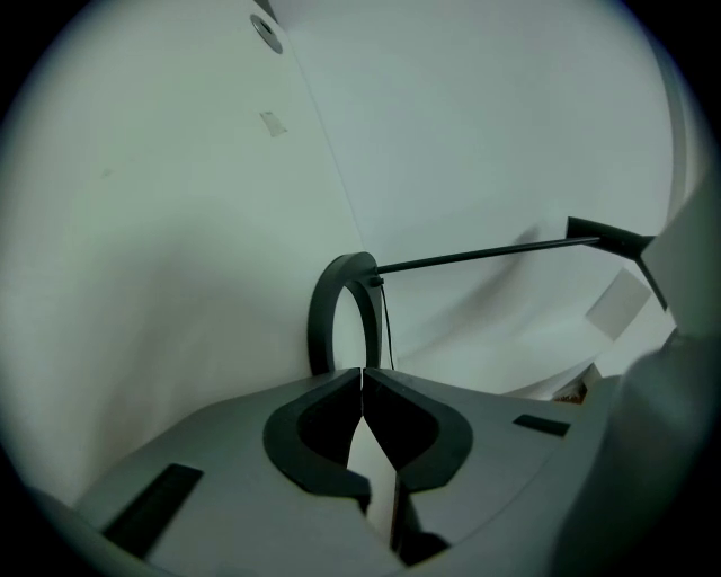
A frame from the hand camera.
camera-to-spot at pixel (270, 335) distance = 7.4 cm
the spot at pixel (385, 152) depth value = 20.4 cm
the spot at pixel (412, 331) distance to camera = 39.4 cm
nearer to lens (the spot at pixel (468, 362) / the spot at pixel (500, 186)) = the spot at pixel (500, 186)
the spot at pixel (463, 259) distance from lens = 19.4 cm
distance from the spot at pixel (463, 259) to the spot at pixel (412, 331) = 24.6 cm
